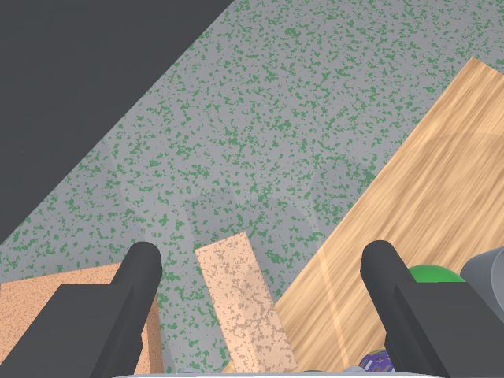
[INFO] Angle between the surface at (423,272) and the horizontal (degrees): 55
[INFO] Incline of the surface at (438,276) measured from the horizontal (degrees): 38
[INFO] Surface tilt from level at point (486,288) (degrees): 90
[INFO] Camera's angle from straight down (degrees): 21
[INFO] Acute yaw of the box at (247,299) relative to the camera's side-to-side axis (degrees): 69
